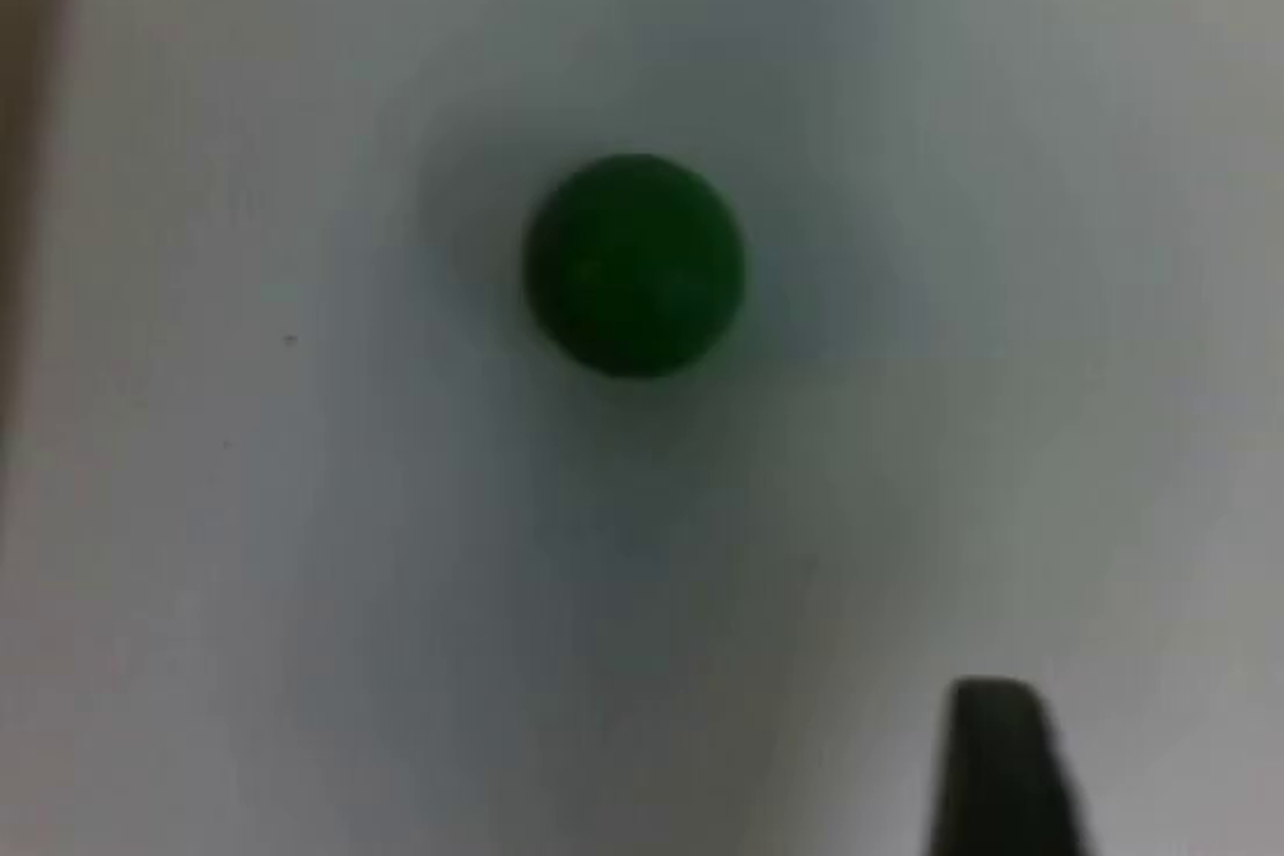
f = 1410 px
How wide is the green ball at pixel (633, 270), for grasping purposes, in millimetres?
43 millimetres
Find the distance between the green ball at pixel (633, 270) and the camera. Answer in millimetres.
270 millimetres
